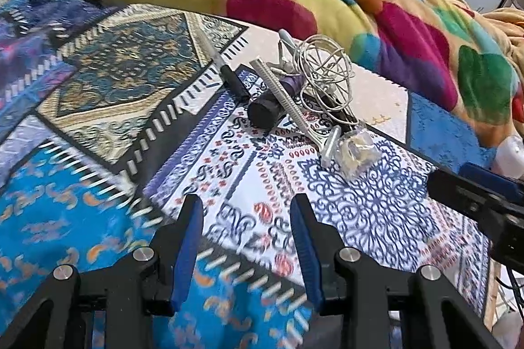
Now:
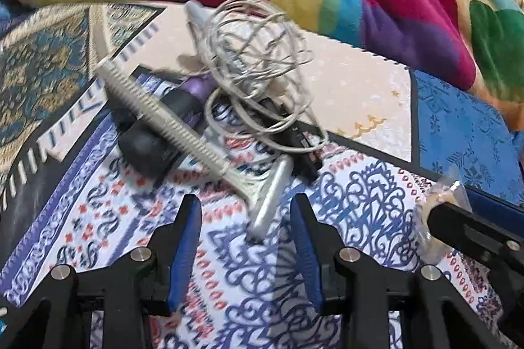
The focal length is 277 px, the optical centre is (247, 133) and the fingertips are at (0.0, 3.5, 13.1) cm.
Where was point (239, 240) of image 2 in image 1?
[314, 167]
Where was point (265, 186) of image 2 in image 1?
[328, 140]
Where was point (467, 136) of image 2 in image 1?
[444, 137]
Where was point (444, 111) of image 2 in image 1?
[429, 119]
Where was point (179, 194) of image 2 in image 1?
[279, 140]
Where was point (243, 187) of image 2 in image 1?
[316, 139]
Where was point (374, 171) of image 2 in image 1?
[383, 144]
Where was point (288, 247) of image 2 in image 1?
[339, 174]
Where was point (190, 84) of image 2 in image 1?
[287, 80]
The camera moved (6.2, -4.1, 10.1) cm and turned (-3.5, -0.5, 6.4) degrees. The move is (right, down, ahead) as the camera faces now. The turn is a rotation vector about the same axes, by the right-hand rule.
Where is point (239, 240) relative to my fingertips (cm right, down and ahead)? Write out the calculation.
In image 1: (314, 167)
Lens distortion: small
Without the rotation = (314, 167) rotated by (3.5, 0.5, -6.4) degrees = (319, 142)
Shift in y = 142 - 240 = -98 px
Pixels from centre = 142 - 133 = 9 px
Depth = (focal length * move down - pixels from centre * move ahead) / shift = (277 * (-4.1) - 9 * 10.1) / (-98) = (-1135.7 - 90.9) / (-98) = -1226.6 / (-98) = 12.5 cm
Right of the camera ≈ -0.4 cm
Down from the camera ≈ 5.2 cm
Offset = (right, down, depth) - fingertips = (-0.4, 5.2, 12.5) - (0.0, 3.5, 13.1) = (-0.4, 1.7, -0.6) cm
Between the fingers? maybe
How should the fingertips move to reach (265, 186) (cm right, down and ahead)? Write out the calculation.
In image 1: (328, 140)
Lens distortion: small
Without the rotation = (328, 140) rotated by (3.5, 0.5, -6.4) degrees = (330, 114)
Shift in y = 114 - 186 = -72 px
Pixels from centre = 114 - 133 = -19 px
Depth = (focal length * move down - pixels from centre * move ahead) / shift = (277 * (-4.1) - (-19) * 10.1) / (-72) = (-1135.7 - (-191.9)) / (-72) = -943.8 / (-72) = 13.1 cm
Right of the camera = (x - centre x) * depth / focal length = (265 - 247) * 13.1 / 277 = 0.9 cm
Down from the camera = (y - centre y) * depth / focal length = (186 - 133) * 13.1 / 277 = 2.5 cm
Offset = (right, down, depth) - fingertips = (0.9, 2.5, 13.1) - (0.0, 3.5, 13.1) = (0.9, -1.0, 0.0) cm
Between the fingers? yes
